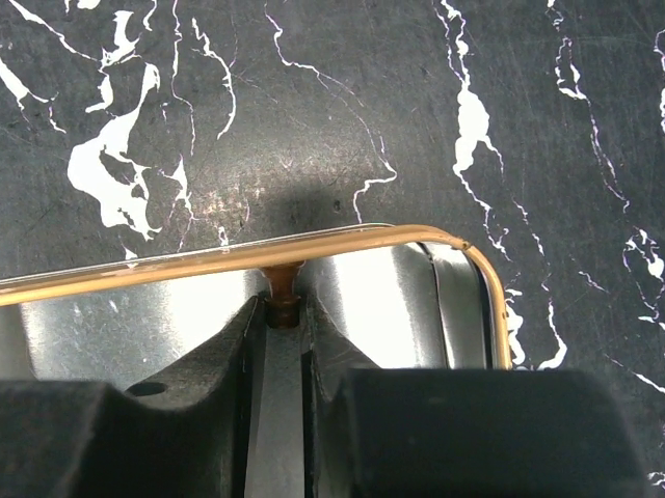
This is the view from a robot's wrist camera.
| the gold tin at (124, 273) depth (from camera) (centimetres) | 14.5 |
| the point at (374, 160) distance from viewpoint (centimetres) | 15.7 |
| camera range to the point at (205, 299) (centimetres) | 15.5 |
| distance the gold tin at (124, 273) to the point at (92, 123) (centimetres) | 5.2 |
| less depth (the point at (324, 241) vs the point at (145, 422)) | point at (145, 422) |
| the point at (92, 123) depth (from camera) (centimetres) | 14.8 |
